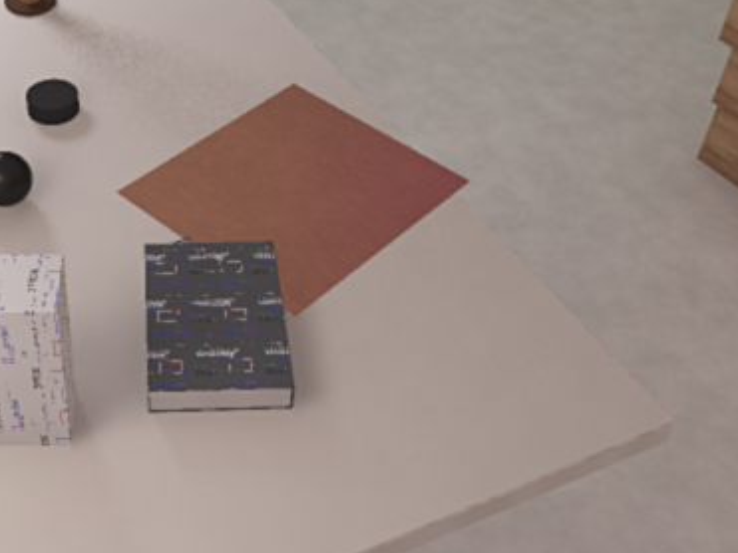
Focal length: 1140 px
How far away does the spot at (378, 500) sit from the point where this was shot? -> 949 mm
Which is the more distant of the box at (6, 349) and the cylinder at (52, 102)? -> the cylinder
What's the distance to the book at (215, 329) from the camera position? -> 1020 mm
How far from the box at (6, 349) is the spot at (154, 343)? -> 172 mm
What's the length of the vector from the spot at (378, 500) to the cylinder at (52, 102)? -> 596 mm
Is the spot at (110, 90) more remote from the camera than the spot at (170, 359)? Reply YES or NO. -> YES
